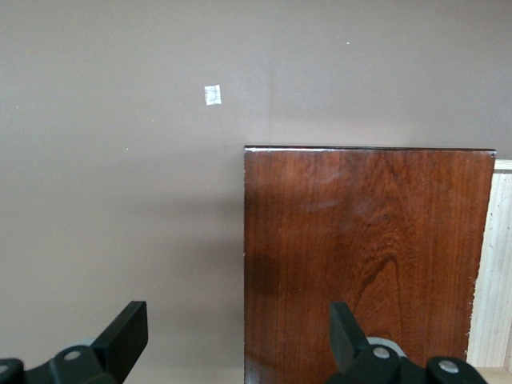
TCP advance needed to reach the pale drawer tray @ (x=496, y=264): 26.7 cm
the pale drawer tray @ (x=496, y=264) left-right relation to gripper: right
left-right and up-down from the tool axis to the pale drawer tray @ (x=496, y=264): right by 34.7 cm, down by 5.9 cm
